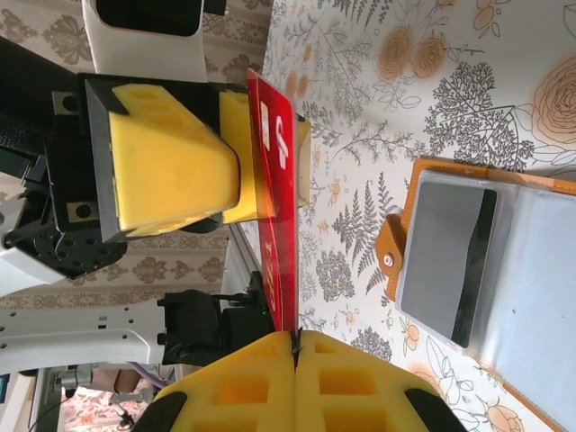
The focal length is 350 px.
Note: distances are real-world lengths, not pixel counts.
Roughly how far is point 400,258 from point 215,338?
277 mm

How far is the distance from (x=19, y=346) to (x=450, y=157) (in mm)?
430

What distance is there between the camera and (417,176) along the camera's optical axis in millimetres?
239

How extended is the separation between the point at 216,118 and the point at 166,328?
0.329m

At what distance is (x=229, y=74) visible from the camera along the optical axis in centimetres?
63.0

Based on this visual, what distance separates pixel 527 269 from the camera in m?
0.160

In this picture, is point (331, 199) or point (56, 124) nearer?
point (56, 124)

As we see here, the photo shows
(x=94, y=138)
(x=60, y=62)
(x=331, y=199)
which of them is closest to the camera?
(x=94, y=138)

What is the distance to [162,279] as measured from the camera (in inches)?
29.98

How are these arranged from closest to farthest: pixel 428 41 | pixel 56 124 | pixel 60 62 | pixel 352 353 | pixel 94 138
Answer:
pixel 352 353
pixel 94 138
pixel 56 124
pixel 428 41
pixel 60 62

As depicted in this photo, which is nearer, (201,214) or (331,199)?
(201,214)

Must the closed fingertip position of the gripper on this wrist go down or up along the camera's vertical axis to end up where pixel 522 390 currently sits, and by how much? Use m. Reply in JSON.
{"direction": "down", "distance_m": 0.050}

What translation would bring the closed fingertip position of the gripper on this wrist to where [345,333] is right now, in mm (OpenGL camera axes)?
(49, -72, -229)

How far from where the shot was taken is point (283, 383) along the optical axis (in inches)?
2.57

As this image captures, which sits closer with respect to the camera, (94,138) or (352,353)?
(352,353)

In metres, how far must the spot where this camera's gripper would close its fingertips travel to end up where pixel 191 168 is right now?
0.057

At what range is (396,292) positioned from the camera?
25.0 centimetres

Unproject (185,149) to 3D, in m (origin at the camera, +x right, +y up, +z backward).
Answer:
(-0.029, 0.018, -0.097)

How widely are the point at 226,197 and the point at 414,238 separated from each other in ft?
0.528

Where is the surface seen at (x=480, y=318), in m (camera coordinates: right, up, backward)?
(0.099, -0.053, -0.181)

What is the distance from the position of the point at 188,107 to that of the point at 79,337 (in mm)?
333

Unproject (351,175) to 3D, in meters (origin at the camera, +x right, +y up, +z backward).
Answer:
(0.056, 0.036, -0.323)

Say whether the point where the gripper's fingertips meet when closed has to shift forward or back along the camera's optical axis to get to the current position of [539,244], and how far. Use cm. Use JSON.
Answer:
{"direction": "forward", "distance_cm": 6.2}

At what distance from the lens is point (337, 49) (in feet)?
1.166

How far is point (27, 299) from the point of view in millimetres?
641

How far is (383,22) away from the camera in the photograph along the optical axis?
0.937 ft

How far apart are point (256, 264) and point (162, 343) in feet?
0.700
